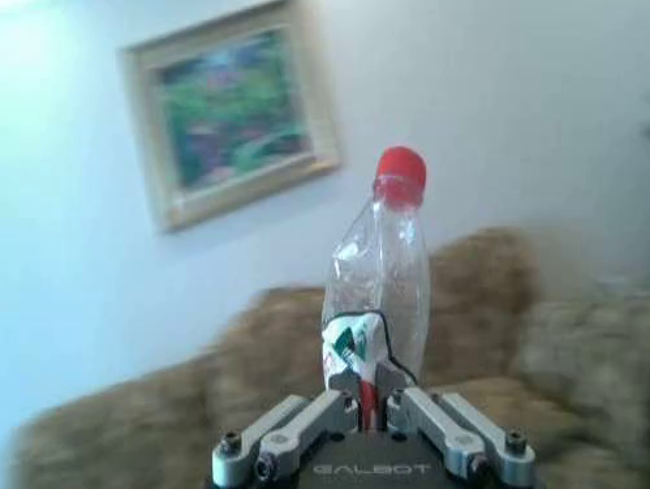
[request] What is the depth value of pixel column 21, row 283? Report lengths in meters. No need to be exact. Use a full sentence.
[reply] The estimated depth of pixel column 21, row 283 from the camera is 1.5 meters.
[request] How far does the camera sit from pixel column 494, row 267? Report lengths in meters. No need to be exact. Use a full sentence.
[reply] Measured from the camera, pixel column 494, row 267 is 1.4 meters away.
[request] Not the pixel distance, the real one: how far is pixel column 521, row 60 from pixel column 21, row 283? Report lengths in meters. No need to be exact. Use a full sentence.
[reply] distance from pixel column 521, row 60 to pixel column 21, row 283 is roughly 2.1 meters
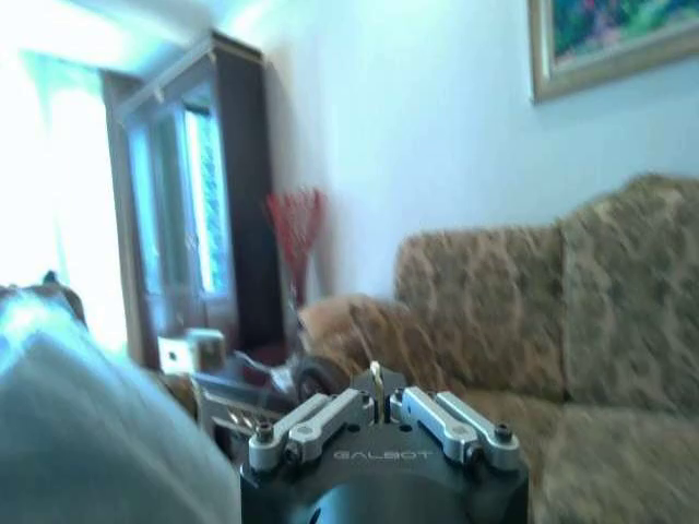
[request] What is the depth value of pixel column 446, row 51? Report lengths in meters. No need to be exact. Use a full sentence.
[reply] The estimated depth of pixel column 446, row 51 from the camera is 1.9 meters.
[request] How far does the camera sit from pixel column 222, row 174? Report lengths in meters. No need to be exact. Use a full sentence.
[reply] Measured from the camera, pixel column 222, row 174 is 2.4 meters away.
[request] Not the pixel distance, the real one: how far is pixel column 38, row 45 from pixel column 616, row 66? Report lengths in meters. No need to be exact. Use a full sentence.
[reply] distance from pixel column 38, row 45 to pixel column 616, row 66 is roughly 3.9 meters
